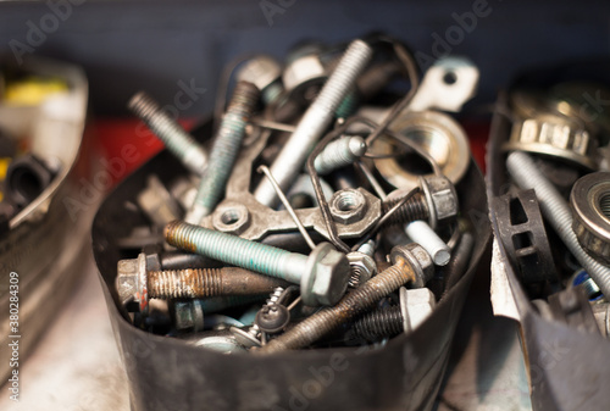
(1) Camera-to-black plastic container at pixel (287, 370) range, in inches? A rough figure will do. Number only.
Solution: 11
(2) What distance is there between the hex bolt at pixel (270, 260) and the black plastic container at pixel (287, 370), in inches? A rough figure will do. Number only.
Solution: 2
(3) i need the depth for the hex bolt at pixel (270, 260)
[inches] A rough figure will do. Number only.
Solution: 12
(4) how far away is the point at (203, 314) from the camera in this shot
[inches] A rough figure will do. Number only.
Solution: 13
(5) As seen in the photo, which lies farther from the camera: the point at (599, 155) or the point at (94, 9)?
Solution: point at (94, 9)
